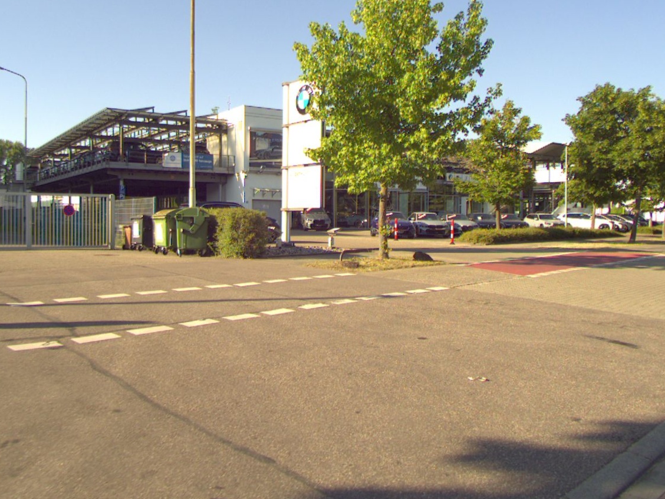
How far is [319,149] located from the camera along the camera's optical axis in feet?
53.2

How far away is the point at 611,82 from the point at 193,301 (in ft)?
103

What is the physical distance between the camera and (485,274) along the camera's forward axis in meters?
13.9

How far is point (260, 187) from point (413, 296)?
35.1 meters

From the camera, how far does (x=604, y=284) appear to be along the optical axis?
42.4 ft

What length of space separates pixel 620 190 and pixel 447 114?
3240 centimetres

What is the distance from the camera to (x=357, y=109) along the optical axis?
48.6 feet

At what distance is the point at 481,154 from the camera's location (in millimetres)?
32765

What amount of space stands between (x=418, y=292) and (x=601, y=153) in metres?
25.4

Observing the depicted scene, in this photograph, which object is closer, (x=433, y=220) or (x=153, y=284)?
(x=153, y=284)

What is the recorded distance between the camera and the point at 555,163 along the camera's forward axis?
3004 inches

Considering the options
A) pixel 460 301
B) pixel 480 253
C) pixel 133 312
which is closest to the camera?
pixel 133 312

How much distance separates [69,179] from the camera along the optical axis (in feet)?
174

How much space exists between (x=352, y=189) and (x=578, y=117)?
21.7 metres

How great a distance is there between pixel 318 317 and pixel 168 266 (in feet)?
20.8

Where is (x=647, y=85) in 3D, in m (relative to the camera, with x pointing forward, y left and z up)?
(31.50, -15.69, 8.00)

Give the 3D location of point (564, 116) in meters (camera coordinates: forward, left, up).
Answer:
(34.40, -12.80, 7.18)

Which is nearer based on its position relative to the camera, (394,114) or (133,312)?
(133,312)

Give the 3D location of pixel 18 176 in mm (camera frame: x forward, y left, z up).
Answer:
(61876, 35315, 7938)

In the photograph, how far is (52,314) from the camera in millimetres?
7244

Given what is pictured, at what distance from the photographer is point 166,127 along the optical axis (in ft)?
153

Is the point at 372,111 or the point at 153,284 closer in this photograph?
the point at 153,284

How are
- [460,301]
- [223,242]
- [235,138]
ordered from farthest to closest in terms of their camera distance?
[235,138] > [223,242] > [460,301]
